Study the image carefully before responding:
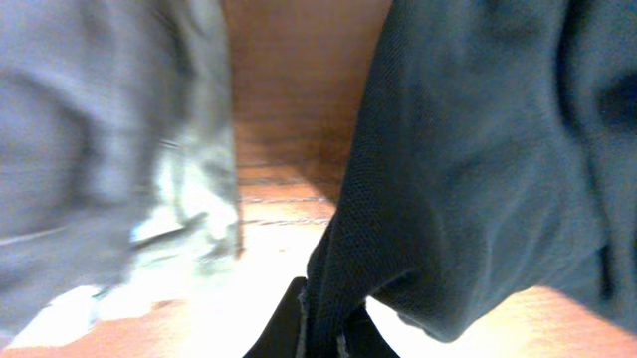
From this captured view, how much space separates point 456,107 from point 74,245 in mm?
176

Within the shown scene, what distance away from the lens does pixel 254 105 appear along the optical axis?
6.47 inches

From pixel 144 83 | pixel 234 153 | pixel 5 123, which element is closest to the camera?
pixel 5 123

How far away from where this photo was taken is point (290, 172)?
0.169m

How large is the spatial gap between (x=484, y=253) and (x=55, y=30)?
0.199m

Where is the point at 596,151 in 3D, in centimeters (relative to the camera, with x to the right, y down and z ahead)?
(15.5, -1.6, 18.0)

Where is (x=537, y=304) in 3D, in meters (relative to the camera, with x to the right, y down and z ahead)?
(0.126, 0.073, 0.186)

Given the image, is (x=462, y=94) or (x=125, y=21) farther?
(x=462, y=94)

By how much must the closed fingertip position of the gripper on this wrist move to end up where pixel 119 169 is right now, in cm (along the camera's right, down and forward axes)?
(-6.1, -3.7, 0.4)

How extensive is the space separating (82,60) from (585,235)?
0.245 meters

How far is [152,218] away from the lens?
14.2 cm

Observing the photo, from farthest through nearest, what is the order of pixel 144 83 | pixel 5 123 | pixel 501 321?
pixel 501 321 → pixel 144 83 → pixel 5 123

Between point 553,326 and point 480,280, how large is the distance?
0.208 feet

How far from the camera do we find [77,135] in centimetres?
9.1

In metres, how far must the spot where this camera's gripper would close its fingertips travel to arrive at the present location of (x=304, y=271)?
0.080

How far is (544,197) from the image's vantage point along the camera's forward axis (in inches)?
7.09

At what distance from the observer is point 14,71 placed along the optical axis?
81 millimetres

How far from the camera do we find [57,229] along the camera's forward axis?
0.086m

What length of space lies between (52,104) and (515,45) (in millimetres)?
204

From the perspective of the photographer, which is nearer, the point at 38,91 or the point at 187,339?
the point at 38,91

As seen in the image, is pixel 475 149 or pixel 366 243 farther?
pixel 475 149

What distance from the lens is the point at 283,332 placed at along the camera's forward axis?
6.1 cm

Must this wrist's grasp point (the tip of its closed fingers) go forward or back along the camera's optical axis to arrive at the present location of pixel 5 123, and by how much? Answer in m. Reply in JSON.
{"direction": "back", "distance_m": 0.017}

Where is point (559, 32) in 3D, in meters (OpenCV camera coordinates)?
(0.130, -0.080, 0.174)

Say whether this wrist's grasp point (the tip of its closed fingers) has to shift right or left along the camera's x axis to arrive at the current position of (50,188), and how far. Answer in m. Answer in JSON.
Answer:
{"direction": "left", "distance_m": 0.069}

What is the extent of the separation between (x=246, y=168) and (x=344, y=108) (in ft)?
0.196

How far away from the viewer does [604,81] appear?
0.178m
